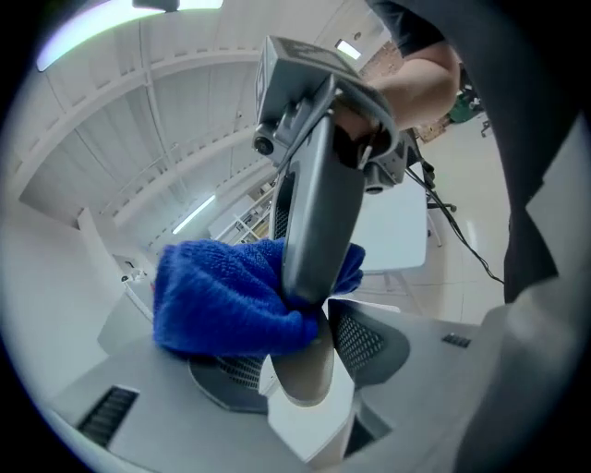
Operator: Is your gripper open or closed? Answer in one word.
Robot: Closed
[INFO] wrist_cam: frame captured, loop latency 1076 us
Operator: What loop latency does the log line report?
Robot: 1076 us
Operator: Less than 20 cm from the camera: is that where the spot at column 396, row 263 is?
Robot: no
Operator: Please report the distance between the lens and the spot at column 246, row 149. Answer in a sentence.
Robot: I'd estimate 286.2 cm.
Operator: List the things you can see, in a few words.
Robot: Blue cloth, grey device, person's arm, white table, ceiling lights, cable
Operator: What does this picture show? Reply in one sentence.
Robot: A fisheye view of a bright white room shows a blue fluffy cloth by the gripper's jaws, with a person's arm reaching in to hold a grey device.
